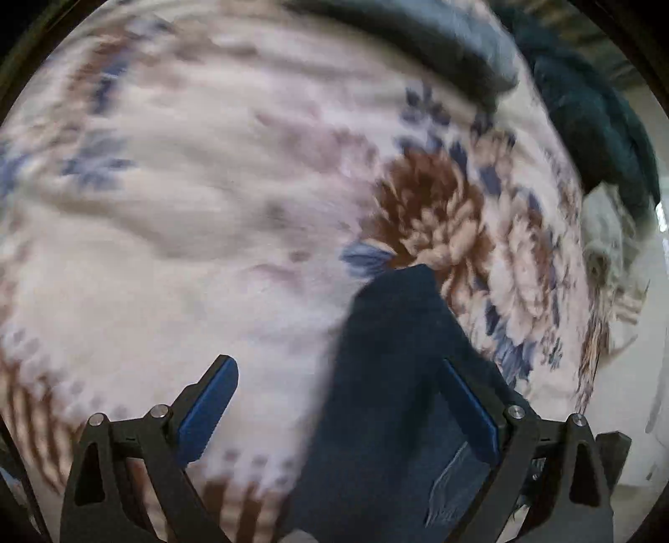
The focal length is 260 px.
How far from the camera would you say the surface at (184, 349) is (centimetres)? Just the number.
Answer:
12.5
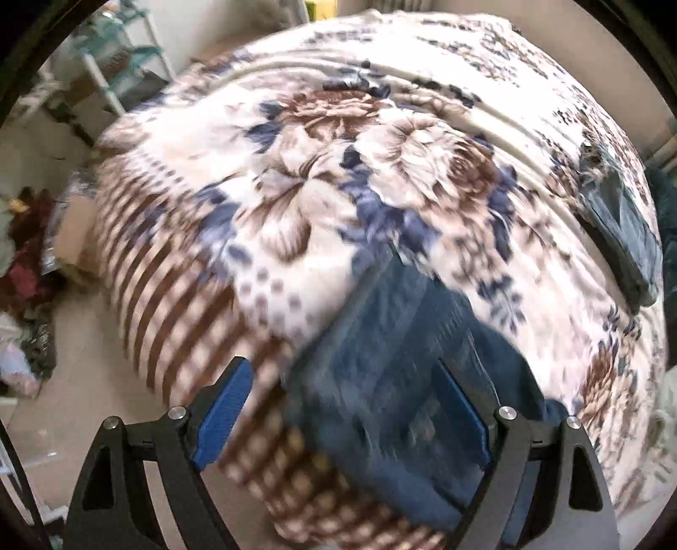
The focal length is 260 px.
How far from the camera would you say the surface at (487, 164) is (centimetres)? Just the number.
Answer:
26.2
